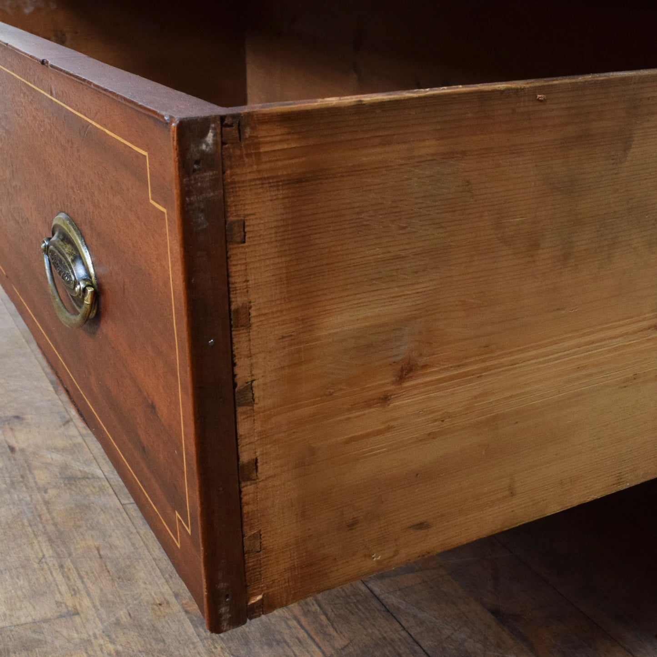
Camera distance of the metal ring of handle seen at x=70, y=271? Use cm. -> 65.2 centimetres
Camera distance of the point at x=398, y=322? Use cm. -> 56.6 centimetres
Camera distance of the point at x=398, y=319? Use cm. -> 56.5 centimetres
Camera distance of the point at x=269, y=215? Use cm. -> 51.7 centimetres
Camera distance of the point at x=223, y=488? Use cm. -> 55.2 centimetres
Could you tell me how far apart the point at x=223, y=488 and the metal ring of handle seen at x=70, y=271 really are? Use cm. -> 16.8 centimetres
